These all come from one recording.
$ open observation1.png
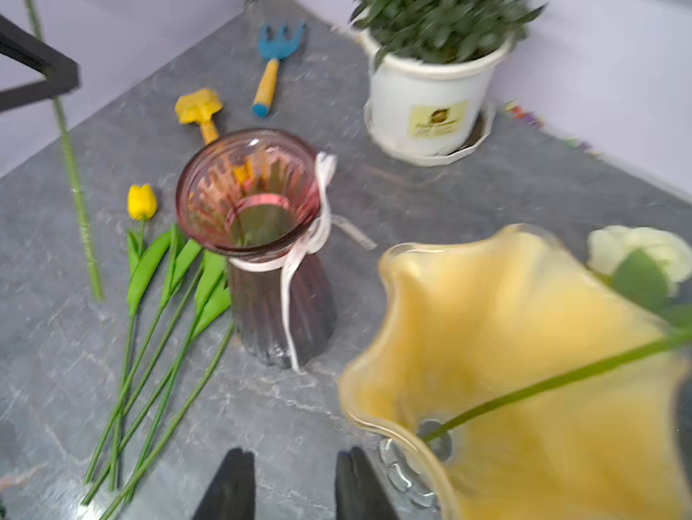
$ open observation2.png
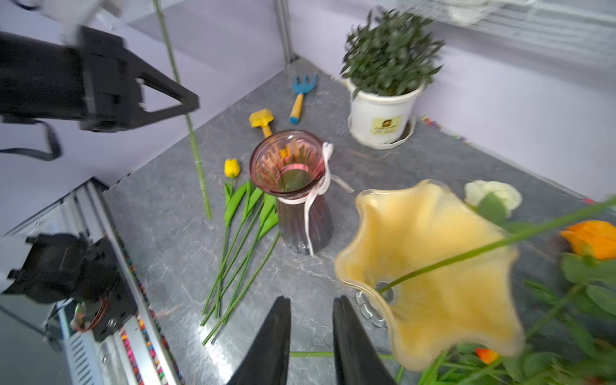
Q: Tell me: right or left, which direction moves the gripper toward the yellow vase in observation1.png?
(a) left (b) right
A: b
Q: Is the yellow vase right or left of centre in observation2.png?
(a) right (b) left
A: a
